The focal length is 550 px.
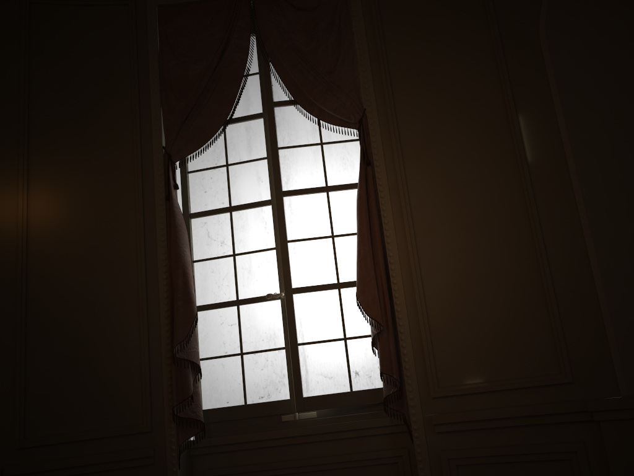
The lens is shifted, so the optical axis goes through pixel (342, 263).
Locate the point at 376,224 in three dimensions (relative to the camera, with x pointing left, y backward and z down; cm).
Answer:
(-19, -309, -22)

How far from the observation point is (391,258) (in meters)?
3.06

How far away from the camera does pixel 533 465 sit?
2591 millimetres

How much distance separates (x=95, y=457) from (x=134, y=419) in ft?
0.87

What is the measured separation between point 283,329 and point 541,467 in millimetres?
1616

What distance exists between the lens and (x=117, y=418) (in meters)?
3.06

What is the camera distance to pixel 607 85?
2.91 meters

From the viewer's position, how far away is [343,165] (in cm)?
348

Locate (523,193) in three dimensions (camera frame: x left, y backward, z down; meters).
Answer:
(-0.92, -2.79, -0.36)

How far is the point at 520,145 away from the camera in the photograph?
9.20 ft

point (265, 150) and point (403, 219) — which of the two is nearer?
point (403, 219)

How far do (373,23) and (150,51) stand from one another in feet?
4.85

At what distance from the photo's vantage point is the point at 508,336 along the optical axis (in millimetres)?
2732

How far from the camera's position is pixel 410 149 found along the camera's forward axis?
3135 mm

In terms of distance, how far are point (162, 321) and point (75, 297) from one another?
1.71 ft

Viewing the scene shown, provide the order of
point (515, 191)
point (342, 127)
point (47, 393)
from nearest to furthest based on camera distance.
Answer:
point (515, 191) → point (47, 393) → point (342, 127)

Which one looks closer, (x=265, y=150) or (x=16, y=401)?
(x=16, y=401)

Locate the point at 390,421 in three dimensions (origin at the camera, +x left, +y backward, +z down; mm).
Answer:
(-275, -3104, 894)

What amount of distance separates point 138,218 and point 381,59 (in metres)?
1.75

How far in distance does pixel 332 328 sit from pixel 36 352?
5.46 feet

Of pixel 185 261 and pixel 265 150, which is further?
pixel 265 150

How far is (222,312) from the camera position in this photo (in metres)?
3.45

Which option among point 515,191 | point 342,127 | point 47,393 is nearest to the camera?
point 515,191
